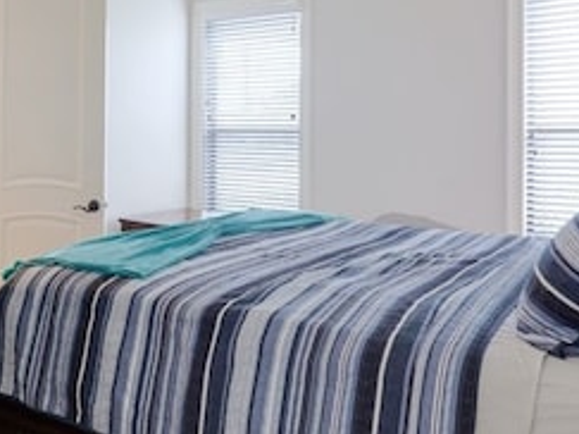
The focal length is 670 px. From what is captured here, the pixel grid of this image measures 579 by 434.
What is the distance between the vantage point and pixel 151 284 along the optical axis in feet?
6.17

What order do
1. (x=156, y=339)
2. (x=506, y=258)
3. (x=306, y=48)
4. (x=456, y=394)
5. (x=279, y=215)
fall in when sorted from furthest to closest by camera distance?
(x=306, y=48)
(x=279, y=215)
(x=506, y=258)
(x=156, y=339)
(x=456, y=394)

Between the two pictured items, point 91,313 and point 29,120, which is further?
point 29,120

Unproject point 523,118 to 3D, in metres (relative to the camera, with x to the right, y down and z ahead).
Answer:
(1.28, -0.57, 3.91)

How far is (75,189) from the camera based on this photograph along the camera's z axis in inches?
141

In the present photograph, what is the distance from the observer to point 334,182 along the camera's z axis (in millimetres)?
4524

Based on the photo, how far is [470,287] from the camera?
1.94m

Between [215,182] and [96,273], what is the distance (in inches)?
124

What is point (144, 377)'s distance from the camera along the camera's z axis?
1758 mm

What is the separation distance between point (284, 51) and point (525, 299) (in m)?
3.48

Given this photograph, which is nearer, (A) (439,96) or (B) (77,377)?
(B) (77,377)

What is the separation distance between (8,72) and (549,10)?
3.04m

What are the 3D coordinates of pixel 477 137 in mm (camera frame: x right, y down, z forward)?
(1067, -481, 4034)

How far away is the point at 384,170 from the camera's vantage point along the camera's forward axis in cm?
434

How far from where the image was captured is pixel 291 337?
1.61m

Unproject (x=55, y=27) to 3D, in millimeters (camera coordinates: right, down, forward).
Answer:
(-1306, -1056, 3524)

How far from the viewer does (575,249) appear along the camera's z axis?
58.2 inches

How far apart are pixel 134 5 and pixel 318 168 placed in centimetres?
169

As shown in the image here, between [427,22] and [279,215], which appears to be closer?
[279,215]

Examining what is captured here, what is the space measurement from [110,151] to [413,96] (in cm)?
197

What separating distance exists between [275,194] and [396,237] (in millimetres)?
2148

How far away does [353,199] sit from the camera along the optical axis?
4464mm

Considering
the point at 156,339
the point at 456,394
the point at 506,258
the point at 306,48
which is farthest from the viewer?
the point at 306,48
